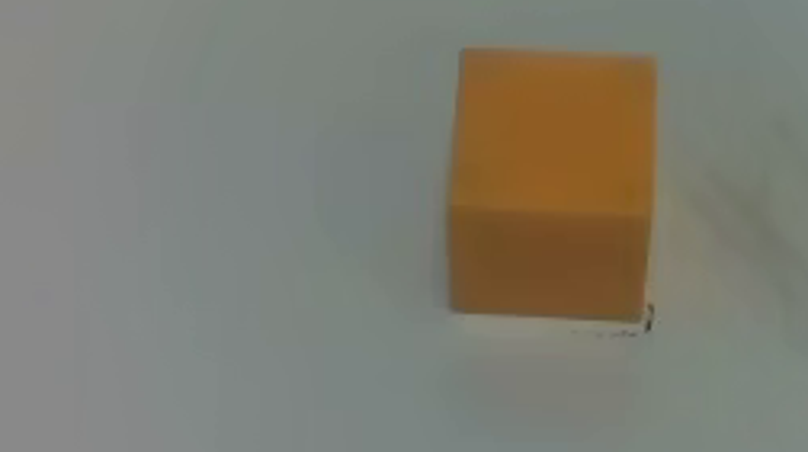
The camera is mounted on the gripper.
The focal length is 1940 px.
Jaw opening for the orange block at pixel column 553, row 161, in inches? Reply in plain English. Around 1.2 inches, I'd say.
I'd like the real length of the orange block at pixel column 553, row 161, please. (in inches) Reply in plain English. It's about 1.7 inches long.
